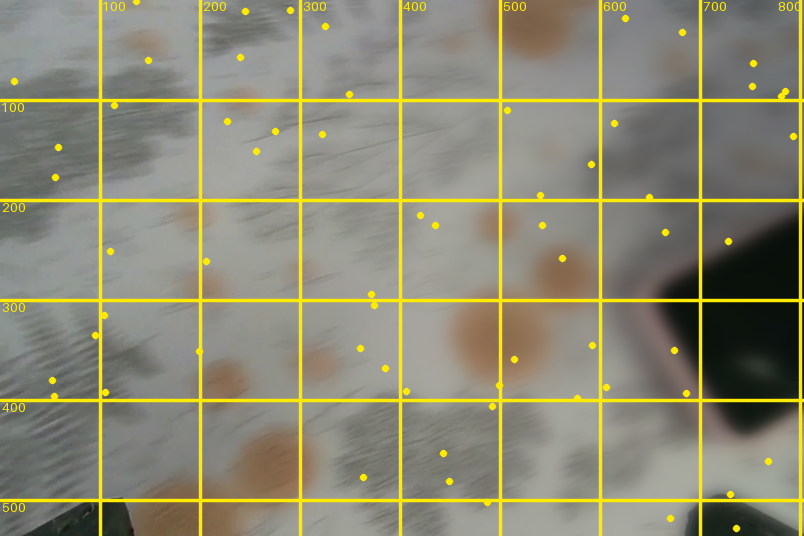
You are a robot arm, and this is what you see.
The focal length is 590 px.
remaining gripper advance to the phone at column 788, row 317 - 16.0 cm
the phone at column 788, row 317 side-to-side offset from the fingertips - right 16.6 cm
